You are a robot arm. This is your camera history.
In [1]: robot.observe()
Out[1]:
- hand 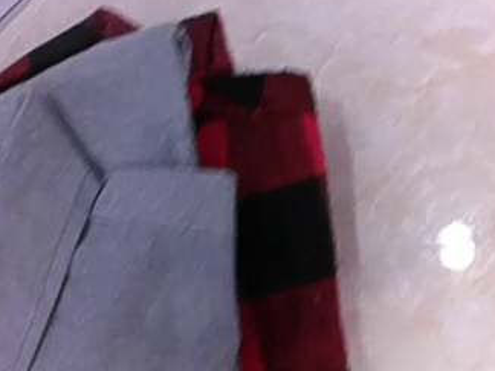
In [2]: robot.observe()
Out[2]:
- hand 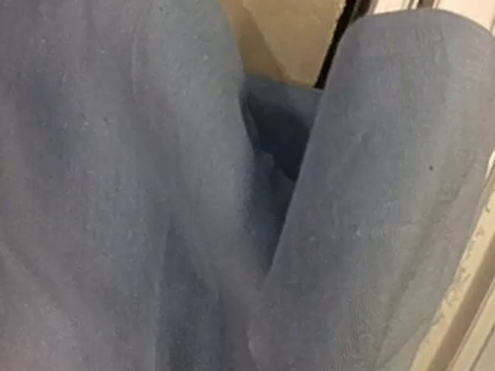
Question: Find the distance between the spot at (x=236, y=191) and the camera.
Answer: 146 millimeters.

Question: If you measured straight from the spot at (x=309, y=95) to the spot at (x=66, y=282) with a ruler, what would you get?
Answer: 100 millimeters.

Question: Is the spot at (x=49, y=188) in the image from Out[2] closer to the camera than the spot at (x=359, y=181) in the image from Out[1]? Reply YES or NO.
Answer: YES.

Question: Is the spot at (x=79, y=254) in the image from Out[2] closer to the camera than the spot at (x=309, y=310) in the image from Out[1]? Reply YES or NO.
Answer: YES.

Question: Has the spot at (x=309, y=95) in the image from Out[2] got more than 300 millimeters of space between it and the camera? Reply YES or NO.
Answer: NO.

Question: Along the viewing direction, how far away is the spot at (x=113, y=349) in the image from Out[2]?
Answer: 177 millimeters.

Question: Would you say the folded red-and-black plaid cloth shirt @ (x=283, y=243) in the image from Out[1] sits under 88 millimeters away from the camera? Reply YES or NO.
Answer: NO.

